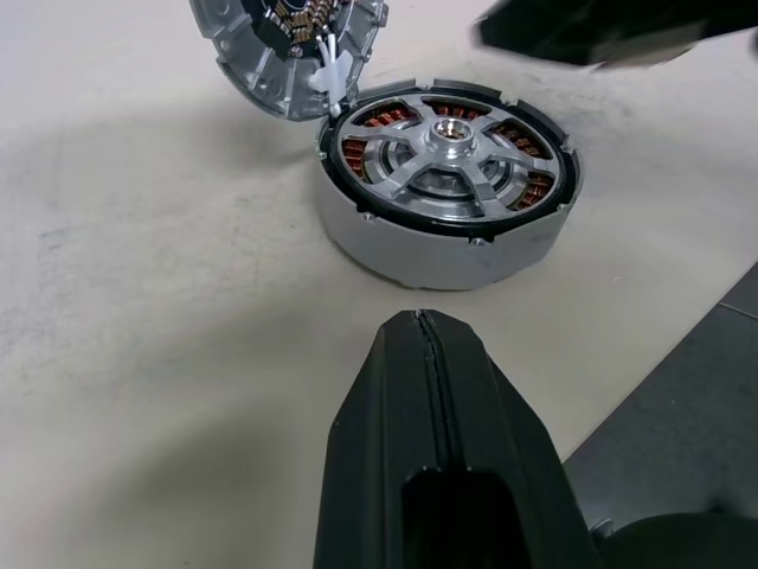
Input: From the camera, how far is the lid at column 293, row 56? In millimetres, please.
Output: 158 mm
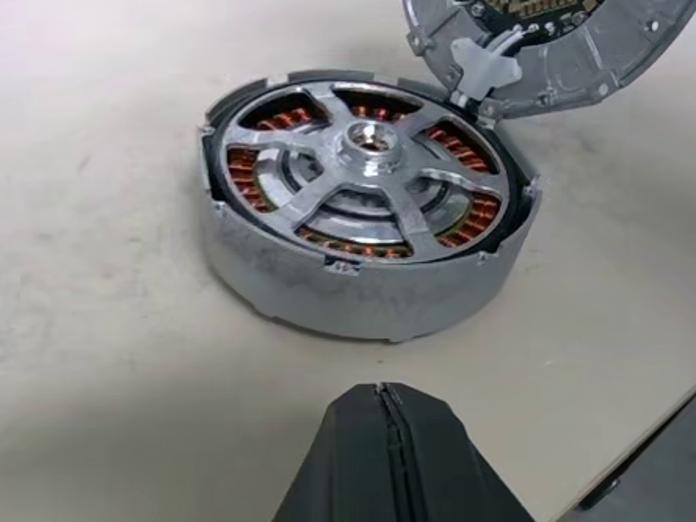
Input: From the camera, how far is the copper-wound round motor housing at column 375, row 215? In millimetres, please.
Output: 159 mm
